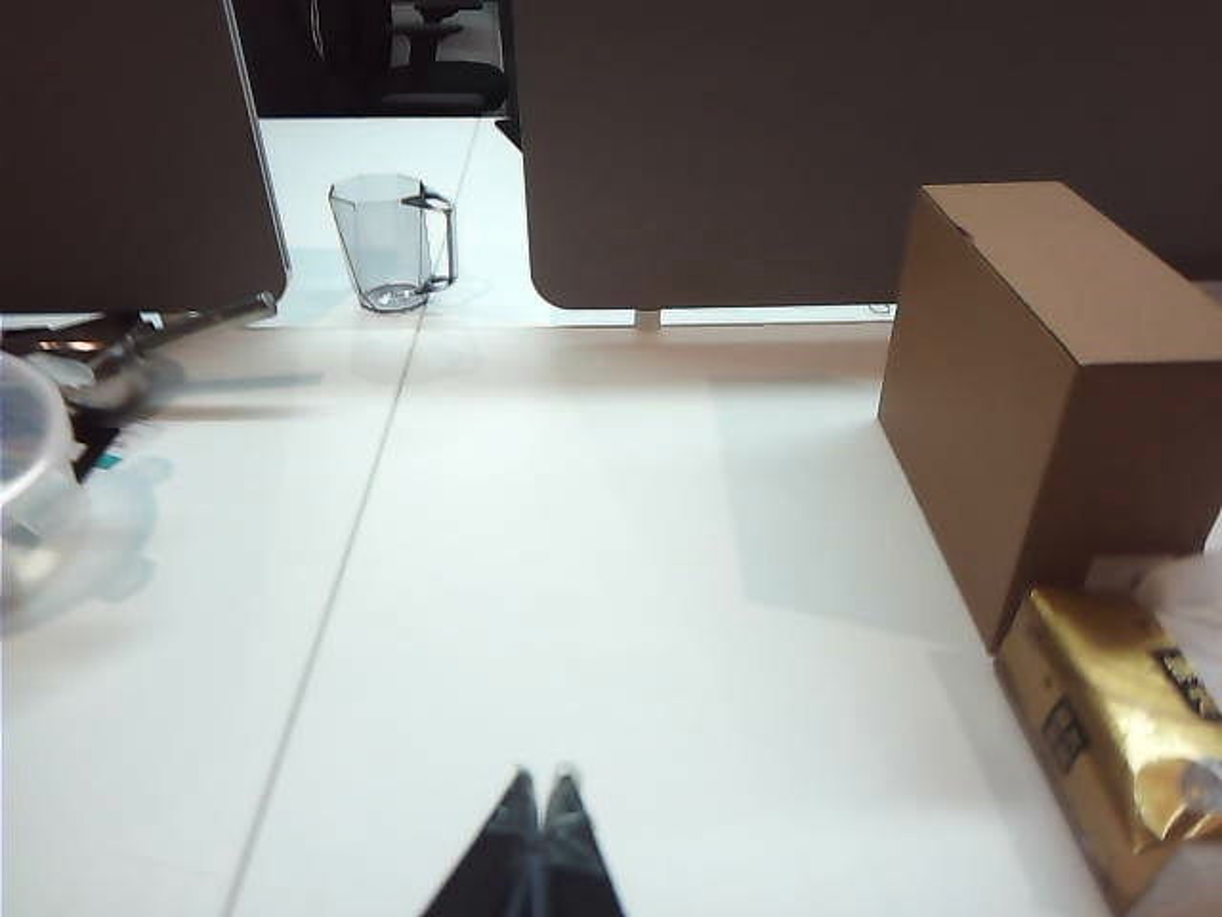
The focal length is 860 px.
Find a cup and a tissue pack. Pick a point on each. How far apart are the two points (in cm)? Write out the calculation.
Cup: at (379, 211), depth ≈ 73.7 cm
Tissue pack: at (1121, 721), depth ≈ 35.7 cm
Gap across the image ≈ 52.2 cm
Depth gap = 73.7 - 35.7 = 38.0 cm
Distance = √(gap across the image² + depth gap²) = √(52.2² + 38.0²) = 64.6 cm
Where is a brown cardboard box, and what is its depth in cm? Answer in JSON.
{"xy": [1051, 411], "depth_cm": 38.9}
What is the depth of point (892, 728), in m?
0.422
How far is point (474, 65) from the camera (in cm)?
318.0
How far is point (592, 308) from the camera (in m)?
0.755
